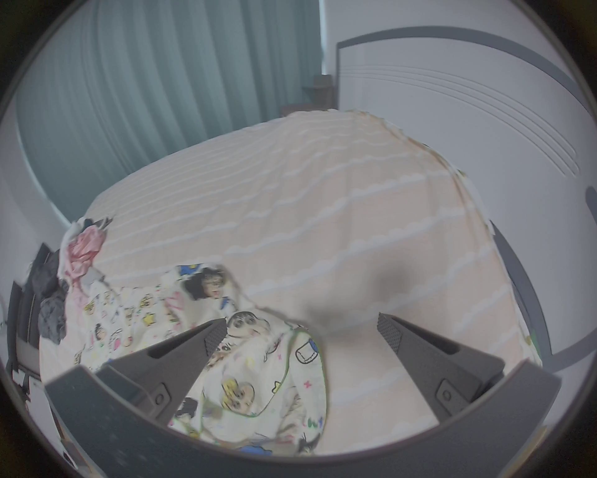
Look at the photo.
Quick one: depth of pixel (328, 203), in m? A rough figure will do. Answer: 0.25 m
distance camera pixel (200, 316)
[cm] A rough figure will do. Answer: 20 cm
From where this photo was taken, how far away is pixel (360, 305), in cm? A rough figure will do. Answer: 17 cm
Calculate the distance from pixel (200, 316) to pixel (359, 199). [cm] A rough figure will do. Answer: 29 cm
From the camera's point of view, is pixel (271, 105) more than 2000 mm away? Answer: No
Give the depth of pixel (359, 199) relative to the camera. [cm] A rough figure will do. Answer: 23 cm
